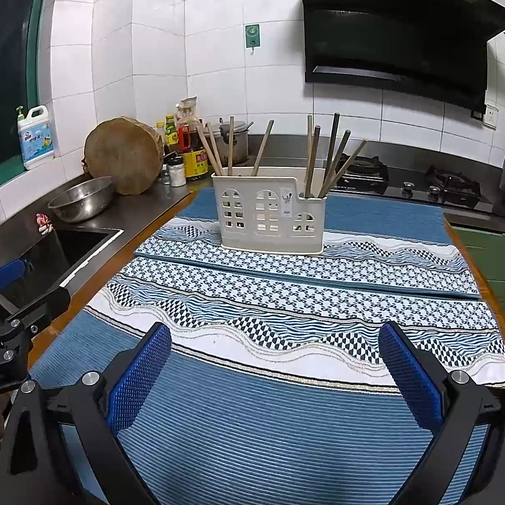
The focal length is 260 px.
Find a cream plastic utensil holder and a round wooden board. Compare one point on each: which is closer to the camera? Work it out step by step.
Cream plastic utensil holder: pixel (263, 214), depth ≈ 43.5 cm
Round wooden board: pixel (126, 149), depth ≈ 76.3 cm
Depths: 43.5 < 76.3
Answer: cream plastic utensil holder
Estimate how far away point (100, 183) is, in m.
0.826
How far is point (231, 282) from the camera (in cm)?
41.1
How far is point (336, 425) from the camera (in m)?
0.214
